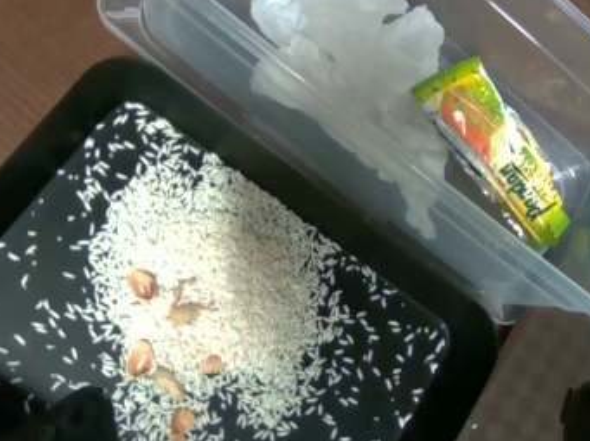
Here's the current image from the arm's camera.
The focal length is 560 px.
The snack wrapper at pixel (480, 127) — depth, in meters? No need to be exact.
0.36 m.
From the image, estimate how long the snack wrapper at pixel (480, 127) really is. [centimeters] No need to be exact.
13 cm.
